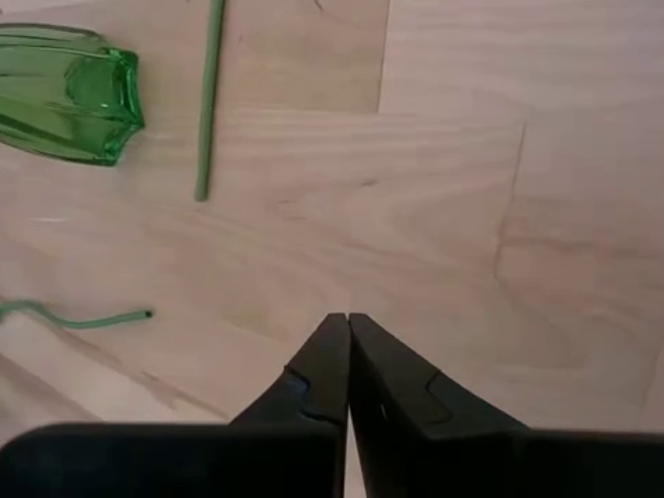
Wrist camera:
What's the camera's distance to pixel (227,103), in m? Approximately 0.181 m
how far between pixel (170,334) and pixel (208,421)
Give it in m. Approximately 0.047 m
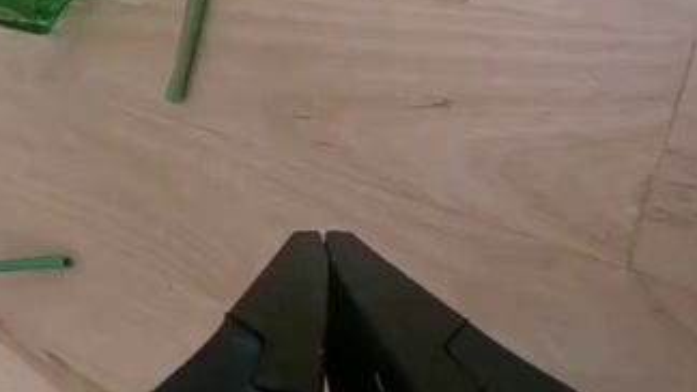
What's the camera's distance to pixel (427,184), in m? Approximately 0.166 m
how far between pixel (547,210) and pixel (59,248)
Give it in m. Approximately 0.161 m
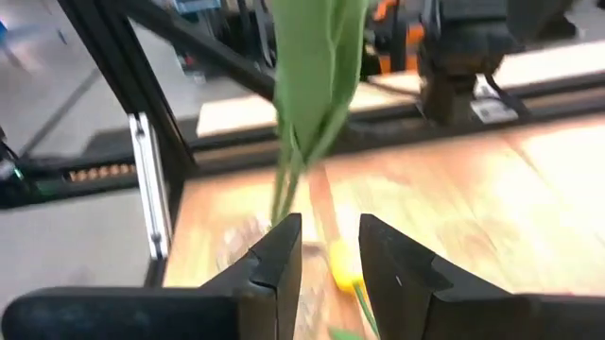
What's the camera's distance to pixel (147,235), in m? Approximately 0.319 m
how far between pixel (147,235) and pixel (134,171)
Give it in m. Approximately 0.116 m
